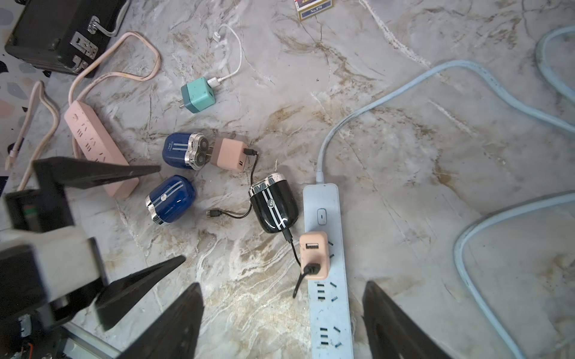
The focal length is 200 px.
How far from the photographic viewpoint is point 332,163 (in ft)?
0.92

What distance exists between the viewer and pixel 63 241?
0.355 ft

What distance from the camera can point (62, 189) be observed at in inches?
6.40

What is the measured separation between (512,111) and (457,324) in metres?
0.24

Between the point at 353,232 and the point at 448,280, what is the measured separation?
0.11 m

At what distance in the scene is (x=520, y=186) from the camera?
8.86 inches

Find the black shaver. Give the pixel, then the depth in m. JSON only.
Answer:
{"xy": [273, 206], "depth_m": 0.256}

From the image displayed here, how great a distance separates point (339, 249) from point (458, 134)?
0.20 meters

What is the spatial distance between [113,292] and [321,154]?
26.1cm

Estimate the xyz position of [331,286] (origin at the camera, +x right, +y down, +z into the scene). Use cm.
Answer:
(5.5, 11.4, 22.6)

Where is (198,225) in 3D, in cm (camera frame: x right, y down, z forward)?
(-13.1, 6.8, 31.3)

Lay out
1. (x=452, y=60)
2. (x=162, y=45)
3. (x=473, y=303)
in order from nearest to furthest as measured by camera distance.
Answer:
(x=473, y=303) < (x=452, y=60) < (x=162, y=45)

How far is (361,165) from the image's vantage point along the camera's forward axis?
271 mm

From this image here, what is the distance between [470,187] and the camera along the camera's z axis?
23.6 cm

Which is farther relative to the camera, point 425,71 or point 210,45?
point 210,45

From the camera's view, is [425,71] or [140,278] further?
[425,71]

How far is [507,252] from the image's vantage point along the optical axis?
216 millimetres

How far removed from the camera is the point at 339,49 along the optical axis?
31.4 centimetres
